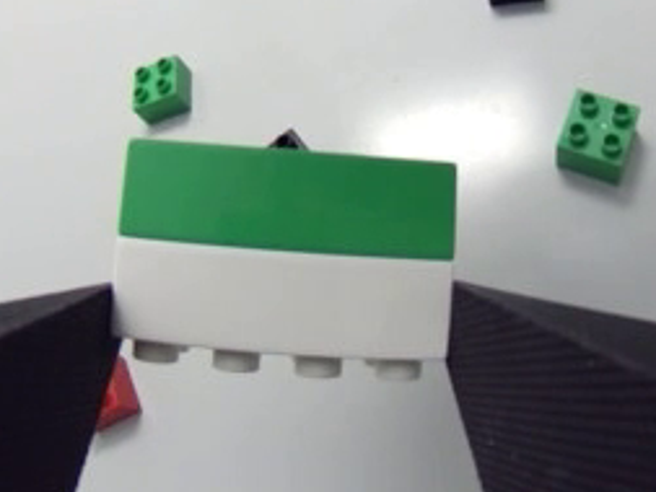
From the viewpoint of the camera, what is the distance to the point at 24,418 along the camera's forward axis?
0.242ft

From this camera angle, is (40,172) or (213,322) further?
(40,172)

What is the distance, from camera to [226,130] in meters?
0.323

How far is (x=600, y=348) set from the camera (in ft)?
0.222

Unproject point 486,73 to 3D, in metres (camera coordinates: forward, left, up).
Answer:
(0.280, -0.081, 0.084)

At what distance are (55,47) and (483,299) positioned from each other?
1.414 feet

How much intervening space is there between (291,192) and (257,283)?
0.019 meters

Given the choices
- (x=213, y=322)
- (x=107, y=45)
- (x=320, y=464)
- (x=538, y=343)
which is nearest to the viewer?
(x=538, y=343)

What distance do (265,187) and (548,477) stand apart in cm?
7.5

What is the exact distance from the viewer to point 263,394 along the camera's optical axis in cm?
26.2

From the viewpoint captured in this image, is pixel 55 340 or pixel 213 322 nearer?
pixel 55 340

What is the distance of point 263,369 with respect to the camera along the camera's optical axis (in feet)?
0.874

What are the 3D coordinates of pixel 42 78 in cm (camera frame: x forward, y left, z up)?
(40.6, 22.2, 12.5)

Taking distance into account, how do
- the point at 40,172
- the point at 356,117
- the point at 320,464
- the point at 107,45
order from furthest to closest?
the point at 107,45 > the point at 40,172 > the point at 356,117 > the point at 320,464

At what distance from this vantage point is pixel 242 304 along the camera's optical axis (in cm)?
11.4

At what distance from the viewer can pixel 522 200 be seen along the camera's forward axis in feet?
0.831

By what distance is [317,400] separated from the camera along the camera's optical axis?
0.253m

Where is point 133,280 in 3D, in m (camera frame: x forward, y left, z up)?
(0.114, 0.039, -0.008)

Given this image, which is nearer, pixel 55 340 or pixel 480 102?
pixel 55 340

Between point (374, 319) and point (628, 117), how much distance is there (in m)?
0.174

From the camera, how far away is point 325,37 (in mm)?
324

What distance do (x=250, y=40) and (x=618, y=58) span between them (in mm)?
216

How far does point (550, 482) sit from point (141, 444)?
24.1 centimetres
